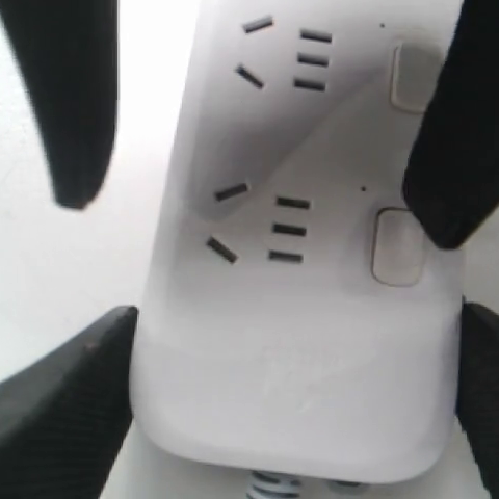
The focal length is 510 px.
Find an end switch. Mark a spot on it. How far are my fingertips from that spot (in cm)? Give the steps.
Where the fingertips would meet: at (300, 362), depth: about 12.0 cm
End switch: at (398, 248), depth: about 10.9 cm
Ahead = object depth - fingertip depth = 10.9 - 12.0 = -1.1 cm
Right of the fingertips: about 2.1 cm
Down from the fingertips: about -2.7 cm
Total distance = sqrt(ahead^2 + right^2 + down^2) = sqrt((-1.1)^2 + 2.1^2 + (-2.7)^2) = 3.6 cm
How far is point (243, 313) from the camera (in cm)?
10.4
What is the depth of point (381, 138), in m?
0.11
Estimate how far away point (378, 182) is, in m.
0.11
